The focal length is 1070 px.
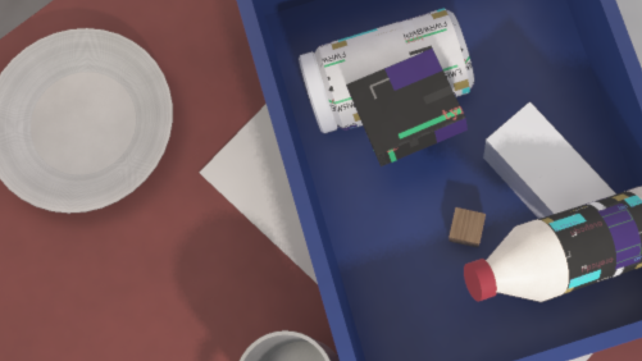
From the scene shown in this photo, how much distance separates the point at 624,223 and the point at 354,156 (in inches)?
10.50

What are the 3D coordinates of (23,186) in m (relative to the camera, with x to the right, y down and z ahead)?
(-0.269, 0.005, 0.999)

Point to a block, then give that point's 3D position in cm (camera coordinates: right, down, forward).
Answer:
(542, 165), at (18.6, -1.2, 88.8)

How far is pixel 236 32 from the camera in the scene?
1.02m

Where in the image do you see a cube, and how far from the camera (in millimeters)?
(467, 227), 930 millimeters

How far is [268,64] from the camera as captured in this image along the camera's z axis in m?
0.88

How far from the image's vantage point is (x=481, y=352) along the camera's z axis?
0.93 meters

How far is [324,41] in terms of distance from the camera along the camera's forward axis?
1.01 metres

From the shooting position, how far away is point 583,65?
38.32 inches

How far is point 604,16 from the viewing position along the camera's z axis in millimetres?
867

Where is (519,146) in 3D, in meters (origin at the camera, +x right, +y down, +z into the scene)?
(0.167, -0.028, 0.894)

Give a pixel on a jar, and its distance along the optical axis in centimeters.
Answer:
[379, 55], 91.5 centimeters

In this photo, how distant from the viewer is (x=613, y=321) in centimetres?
92.6

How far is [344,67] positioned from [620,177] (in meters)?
0.27

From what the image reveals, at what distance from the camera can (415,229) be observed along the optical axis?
0.96 meters
